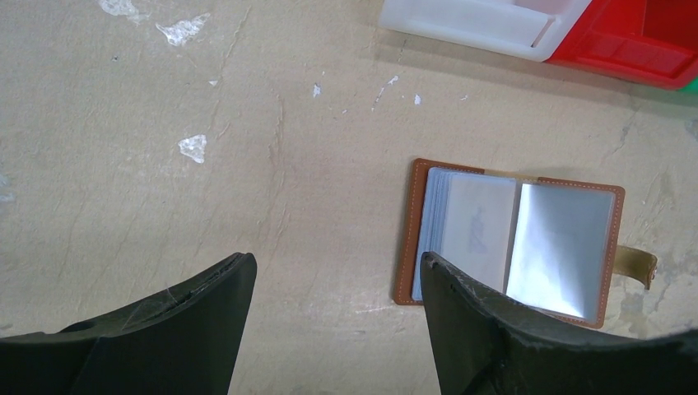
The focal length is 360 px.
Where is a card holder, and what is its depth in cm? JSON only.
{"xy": [548, 255], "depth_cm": 25.1}
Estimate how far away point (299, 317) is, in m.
0.24
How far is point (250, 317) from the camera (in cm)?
23.0
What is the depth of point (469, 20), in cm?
21.5
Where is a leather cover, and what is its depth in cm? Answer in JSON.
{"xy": [631, 262], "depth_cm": 25.1}
